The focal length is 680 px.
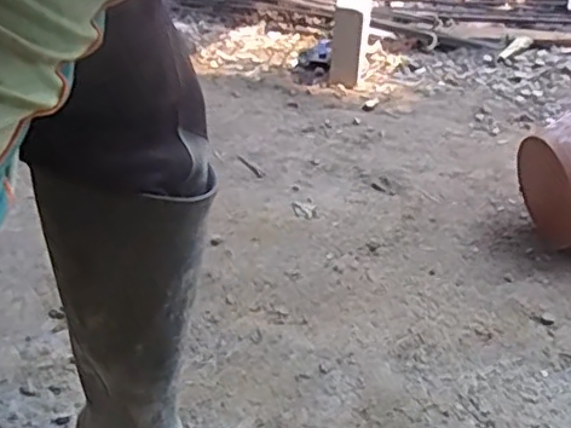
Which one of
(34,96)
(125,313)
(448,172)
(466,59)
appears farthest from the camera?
(466,59)

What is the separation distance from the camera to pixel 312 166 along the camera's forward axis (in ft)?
4.457

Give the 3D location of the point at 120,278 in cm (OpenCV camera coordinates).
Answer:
(-12.2, 4.8, 50.8)

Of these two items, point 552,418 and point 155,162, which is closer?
point 155,162

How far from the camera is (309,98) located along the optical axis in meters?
1.733

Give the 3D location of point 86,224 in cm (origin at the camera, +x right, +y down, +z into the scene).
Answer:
(-14.4, 0.8, 50.0)

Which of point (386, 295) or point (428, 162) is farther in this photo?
point (428, 162)

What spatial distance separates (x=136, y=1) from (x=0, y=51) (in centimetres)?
11.3

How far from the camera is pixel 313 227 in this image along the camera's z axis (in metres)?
1.128

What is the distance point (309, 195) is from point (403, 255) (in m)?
0.246

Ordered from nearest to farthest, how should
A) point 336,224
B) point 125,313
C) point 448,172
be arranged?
point 125,313, point 336,224, point 448,172

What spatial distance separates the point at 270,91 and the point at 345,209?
0.658 m

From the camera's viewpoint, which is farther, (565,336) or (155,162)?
(565,336)

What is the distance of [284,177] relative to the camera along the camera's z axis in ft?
4.302

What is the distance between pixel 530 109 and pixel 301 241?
0.906 metres

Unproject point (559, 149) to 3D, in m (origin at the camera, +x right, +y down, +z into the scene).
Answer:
(0.420, -0.099, 1.024)

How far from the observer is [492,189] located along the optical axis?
4.277 feet

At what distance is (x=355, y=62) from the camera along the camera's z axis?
1773 millimetres

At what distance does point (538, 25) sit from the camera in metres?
2.086

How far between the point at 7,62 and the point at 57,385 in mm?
572

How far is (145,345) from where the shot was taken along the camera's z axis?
51.9cm

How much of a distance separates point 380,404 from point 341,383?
0.182 feet

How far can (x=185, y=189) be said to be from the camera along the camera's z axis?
0.475m
